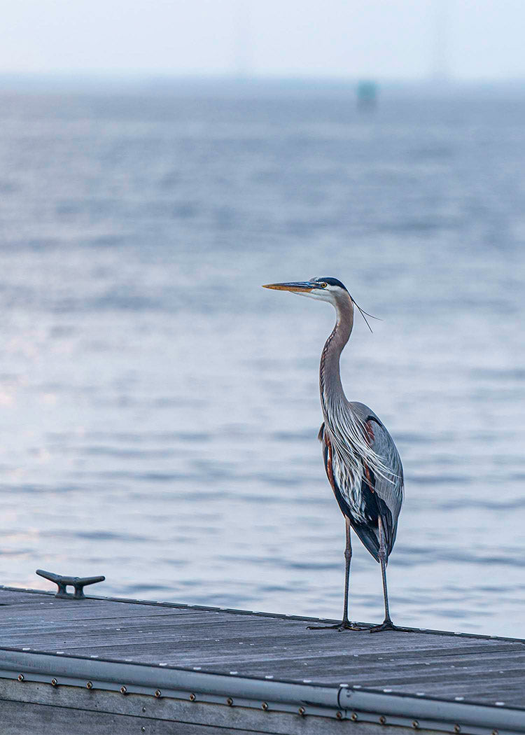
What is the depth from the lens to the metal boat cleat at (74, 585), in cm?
1555.5
